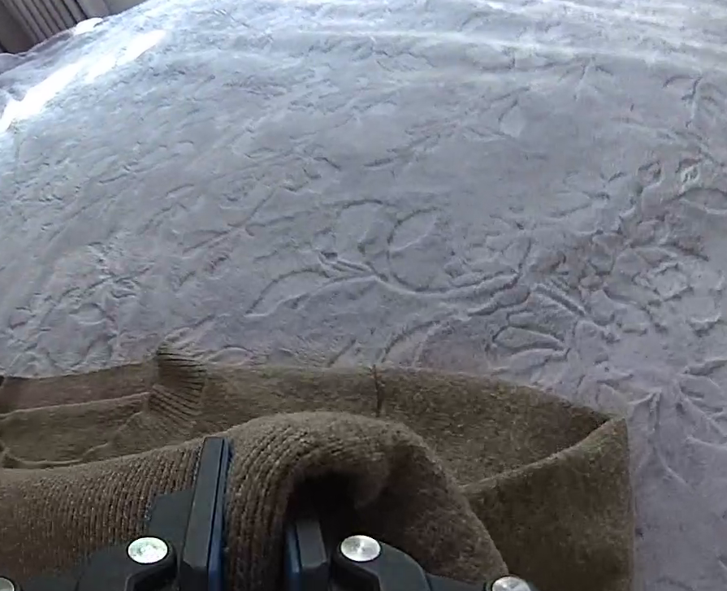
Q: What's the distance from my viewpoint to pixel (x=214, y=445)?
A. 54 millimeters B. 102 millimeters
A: B. 102 millimeters
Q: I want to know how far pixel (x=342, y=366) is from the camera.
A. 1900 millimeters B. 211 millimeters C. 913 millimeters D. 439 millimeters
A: B. 211 millimeters
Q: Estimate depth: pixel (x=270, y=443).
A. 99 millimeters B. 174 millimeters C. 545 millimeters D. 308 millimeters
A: A. 99 millimeters
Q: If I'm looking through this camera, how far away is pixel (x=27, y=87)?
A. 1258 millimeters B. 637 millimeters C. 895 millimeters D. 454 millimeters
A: C. 895 millimeters
